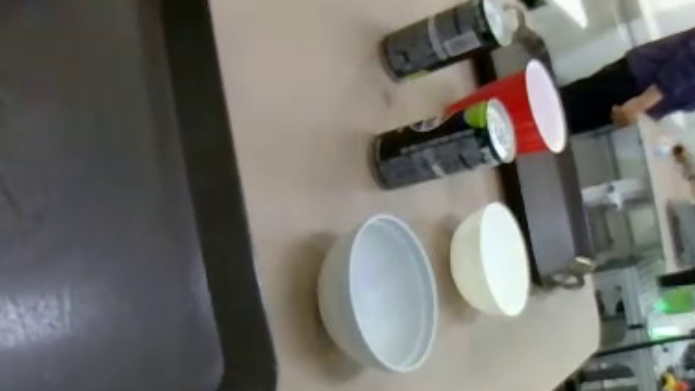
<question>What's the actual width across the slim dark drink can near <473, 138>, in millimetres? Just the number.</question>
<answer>46</answer>
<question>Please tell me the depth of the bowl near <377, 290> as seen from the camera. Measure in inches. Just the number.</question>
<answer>20.4</answer>
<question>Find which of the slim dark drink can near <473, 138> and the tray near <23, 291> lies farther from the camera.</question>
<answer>slim dark drink can</answer>
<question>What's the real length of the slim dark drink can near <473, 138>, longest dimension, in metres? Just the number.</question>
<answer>0.120</answer>
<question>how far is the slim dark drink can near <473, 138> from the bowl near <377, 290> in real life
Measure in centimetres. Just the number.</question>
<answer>14.0</answer>
